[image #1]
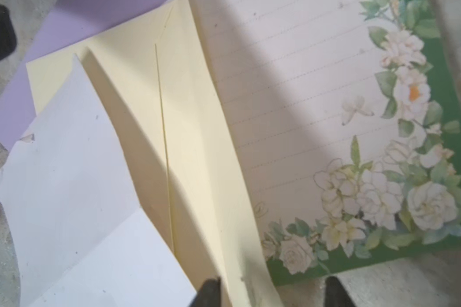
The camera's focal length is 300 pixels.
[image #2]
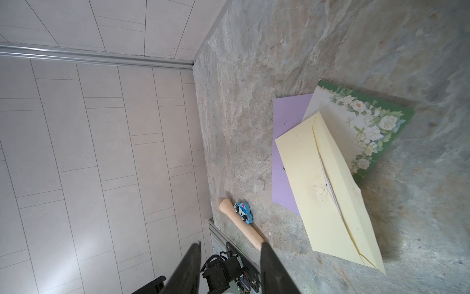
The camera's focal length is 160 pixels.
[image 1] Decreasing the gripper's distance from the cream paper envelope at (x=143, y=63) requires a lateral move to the left.
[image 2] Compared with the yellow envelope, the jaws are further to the left in the image.
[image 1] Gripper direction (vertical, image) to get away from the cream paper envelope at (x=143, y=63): down.
